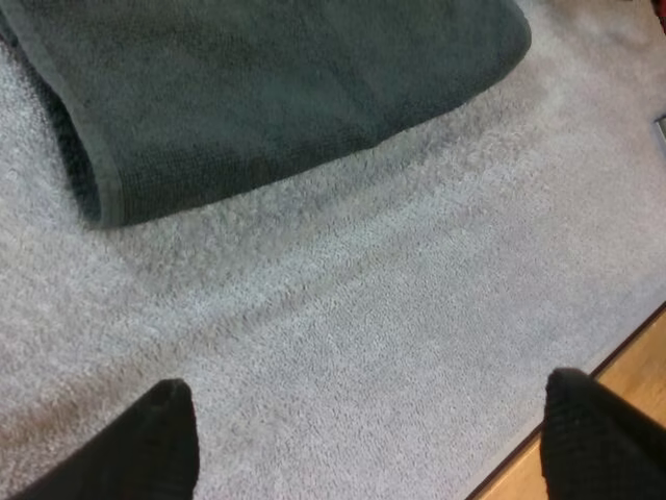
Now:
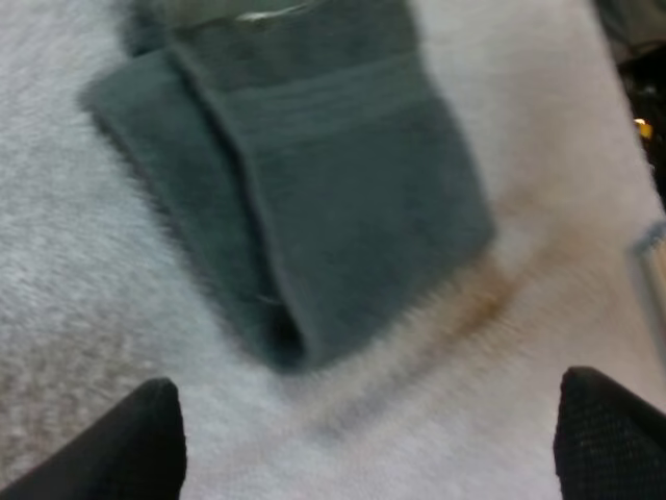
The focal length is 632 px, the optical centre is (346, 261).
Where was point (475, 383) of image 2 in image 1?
[512, 219]
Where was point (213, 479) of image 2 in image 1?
[306, 251]
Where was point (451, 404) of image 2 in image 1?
[491, 232]
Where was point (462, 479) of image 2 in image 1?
[502, 289]
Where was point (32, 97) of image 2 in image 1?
out of view
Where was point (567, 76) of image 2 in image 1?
out of view
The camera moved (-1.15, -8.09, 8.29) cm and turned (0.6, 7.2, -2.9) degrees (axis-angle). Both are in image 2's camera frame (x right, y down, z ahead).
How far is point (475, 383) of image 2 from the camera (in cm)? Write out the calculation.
Same point in image 1: (512, 219)
Lens distortion: small
With the camera's turn undone = (512, 219) rotated by (-0.6, -7.2, 2.9) degrees = (431, 233)
Shift in y = 233 - 383 = -150 px
Pixels from centre = 233 - 261 = -28 px
Depth = (focal length * move down - pixels from centre * move ahead) / shift = (632 * (-8.09) - (-28) * 8.29) / (-150) = (-5112.88 - (-232.12)) / (-150) = -4880.76 / (-150) = 32.5 cm
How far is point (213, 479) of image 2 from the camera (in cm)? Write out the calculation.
Same point in image 1: (306, 251)
Lens distortion: small
With the camera's turn undone = (306, 251) rotated by (-0.6, -7.2, 2.9) degrees = (226, 253)
Shift in y = 253 - 479 = -226 px
Pixels from centre = 253 - 261 = -8 px
Depth = (focal length * move down - pixels from centre * move ahead) / shift = (632 * (-8.09) - (-8) * 8.29) / (-226) = (-5112.88 - (-66.32)) / (-226) = -5046.56 / (-226) = 22.3 cm
